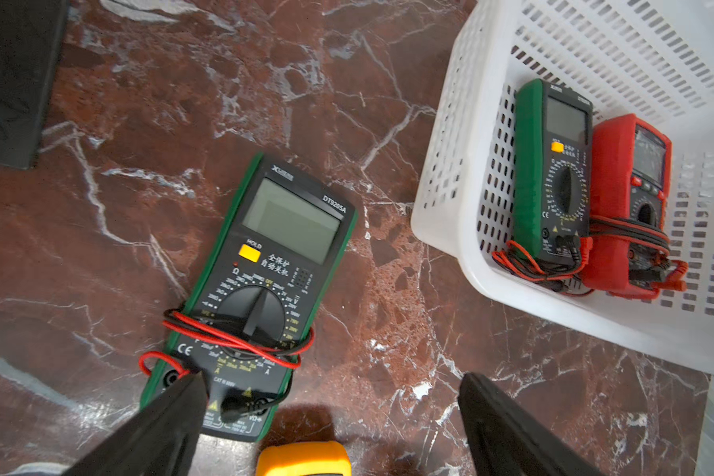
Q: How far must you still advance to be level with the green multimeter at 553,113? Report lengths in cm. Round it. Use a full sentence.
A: Along the gripper's pointing direction, the green multimeter at 553,113 lies ahead of the fingertips by 23 centimeters.
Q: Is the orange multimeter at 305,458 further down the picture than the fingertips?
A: Yes.
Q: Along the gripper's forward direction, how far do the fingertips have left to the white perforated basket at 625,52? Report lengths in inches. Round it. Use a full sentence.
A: Along where the gripper points, the separation between its tips and the white perforated basket at 625,52 is 9 inches.
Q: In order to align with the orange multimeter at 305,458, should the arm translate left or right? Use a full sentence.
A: The lateral correction needed for the orange multimeter at 305,458 is to the left.
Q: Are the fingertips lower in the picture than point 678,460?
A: No.
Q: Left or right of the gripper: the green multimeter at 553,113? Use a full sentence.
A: To grasp the green multimeter at 553,113, the jaws have to slide right.
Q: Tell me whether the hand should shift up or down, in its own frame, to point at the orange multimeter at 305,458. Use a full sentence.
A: In gripper coordinates, pointing straight at the orange multimeter at 305,458 requires the gripper to move down.
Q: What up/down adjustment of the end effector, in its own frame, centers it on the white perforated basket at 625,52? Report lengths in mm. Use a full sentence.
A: The up/down move of the end effector in its own frame that lines it up with the white perforated basket at 625,52 is 119 millimeters up.
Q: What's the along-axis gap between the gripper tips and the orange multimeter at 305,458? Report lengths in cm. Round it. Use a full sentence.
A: In the pointing direction, the distance still to close between the jaws and the orange multimeter at 305,458 is 4 centimeters.
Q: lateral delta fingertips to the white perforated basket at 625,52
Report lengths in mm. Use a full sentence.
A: The lateral offset of the white perforated basket at 625,52 from the gripper fingertips is 266 millimeters right.
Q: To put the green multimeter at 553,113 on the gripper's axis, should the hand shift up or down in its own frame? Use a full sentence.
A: For pointing at the green multimeter at 553,113, the required vertical shift in the gripper's own frame is up.
